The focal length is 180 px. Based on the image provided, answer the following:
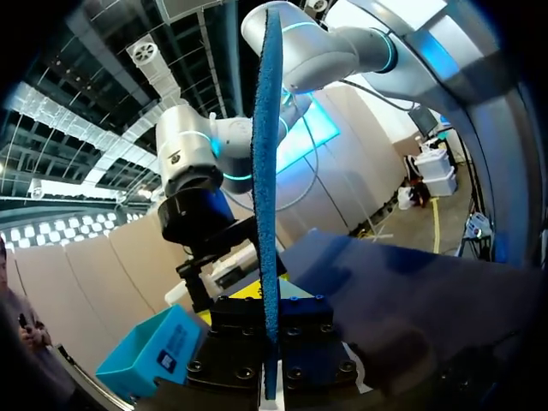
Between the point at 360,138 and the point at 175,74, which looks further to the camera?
the point at 175,74

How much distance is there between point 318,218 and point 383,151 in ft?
4.79

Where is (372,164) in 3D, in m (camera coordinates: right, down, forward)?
(1.383, -0.620, 2.168)

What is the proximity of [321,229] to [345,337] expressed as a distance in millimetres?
1937

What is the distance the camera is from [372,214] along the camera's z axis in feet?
7.13

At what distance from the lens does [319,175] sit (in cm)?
205.4

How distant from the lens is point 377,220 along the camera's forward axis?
6.901 feet

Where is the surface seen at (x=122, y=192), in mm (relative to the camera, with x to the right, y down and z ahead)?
(-5646, -662, 5046)

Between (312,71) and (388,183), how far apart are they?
2.60m

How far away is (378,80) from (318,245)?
0.61 m

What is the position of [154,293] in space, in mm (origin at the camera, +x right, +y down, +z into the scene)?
(-1548, 1096, 1826)

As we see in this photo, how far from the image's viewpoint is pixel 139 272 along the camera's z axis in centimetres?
179.5

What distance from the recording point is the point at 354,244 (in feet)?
1.71

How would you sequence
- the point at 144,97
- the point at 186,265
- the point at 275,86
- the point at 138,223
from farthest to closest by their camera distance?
1. the point at 144,97
2. the point at 138,223
3. the point at 186,265
4. the point at 275,86

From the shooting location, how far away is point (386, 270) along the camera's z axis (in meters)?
0.32

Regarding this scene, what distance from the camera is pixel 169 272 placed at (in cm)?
209.6

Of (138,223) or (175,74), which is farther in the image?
(175,74)

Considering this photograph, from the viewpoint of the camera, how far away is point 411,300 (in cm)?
20.4

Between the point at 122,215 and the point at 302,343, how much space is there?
787.8 cm

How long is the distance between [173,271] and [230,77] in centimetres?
501.1

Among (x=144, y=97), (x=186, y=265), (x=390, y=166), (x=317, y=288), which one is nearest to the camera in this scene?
(x=186, y=265)

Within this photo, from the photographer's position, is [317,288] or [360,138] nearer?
[317,288]

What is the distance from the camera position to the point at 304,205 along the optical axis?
206.3 centimetres
